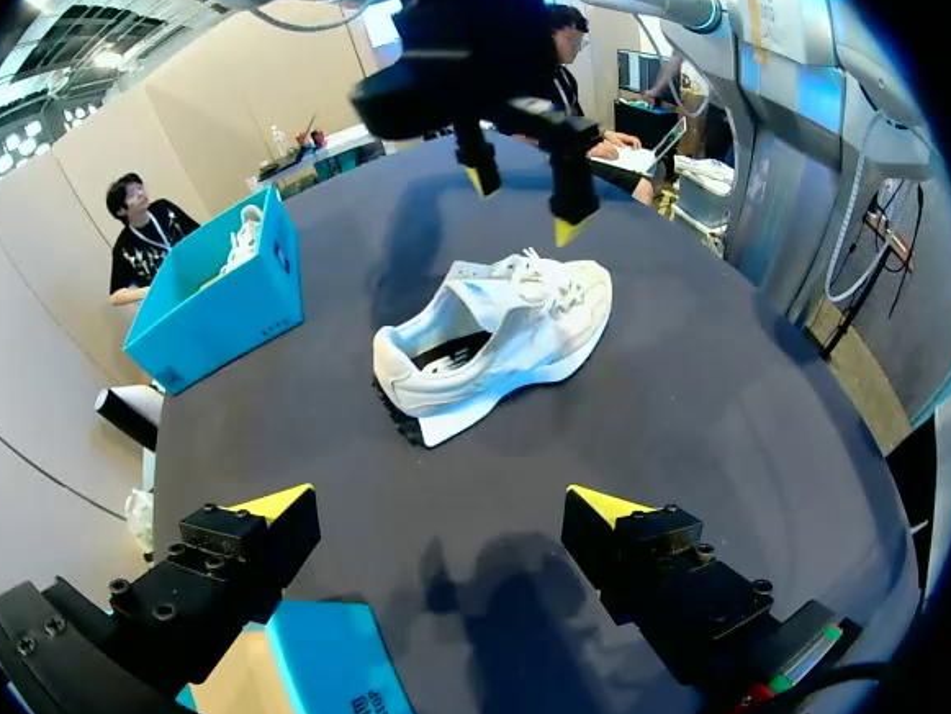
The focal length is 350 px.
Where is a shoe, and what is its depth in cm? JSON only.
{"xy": [514, 323], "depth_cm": 28.9}
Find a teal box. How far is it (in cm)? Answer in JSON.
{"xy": [190, 328], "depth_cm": 42.3}
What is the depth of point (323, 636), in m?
0.167
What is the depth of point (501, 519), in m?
0.283
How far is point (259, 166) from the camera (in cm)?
191.7
